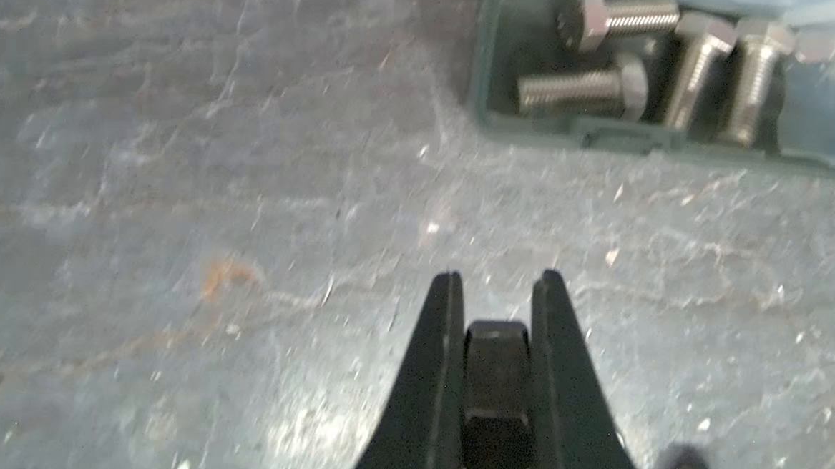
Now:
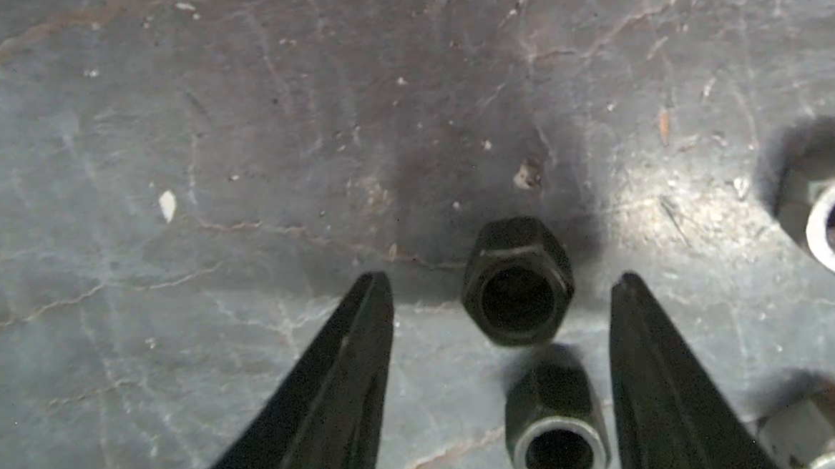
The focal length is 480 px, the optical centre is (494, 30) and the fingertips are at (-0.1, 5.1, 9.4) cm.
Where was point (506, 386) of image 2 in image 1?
out of view
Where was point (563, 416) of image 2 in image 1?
out of view
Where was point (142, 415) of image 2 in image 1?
out of view
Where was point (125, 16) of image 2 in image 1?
[191, 336]
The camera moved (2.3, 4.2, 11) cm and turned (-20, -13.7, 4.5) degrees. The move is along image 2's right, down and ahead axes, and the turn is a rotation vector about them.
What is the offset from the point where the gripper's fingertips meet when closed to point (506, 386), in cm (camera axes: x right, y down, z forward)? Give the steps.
Match in image 1: out of view, so can't triangulate
Depth by eye ≈ 11.4 cm
Right of the camera ≈ 0.3 cm
Down from the camera ≈ 7.9 cm
Offset = (right, down, depth) - fingertips = (0.3, 7.9, 11.4) - (-0.1, 5.1, 9.4) = (0.4, 2.8, 2.0) cm
Between the fingers? no
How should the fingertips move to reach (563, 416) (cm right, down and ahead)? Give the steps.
Match in image 1: out of view, so can't triangulate
Depth by eye ≈ 10.1 cm
Right of the camera ≈ 1.4 cm
Down from the camera ≈ 7.6 cm
Offset = (right, down, depth) - fingertips = (1.4, 7.6, 10.1) - (-0.1, 5.1, 9.4) = (1.5, 2.5, 0.7) cm
Between the fingers? no
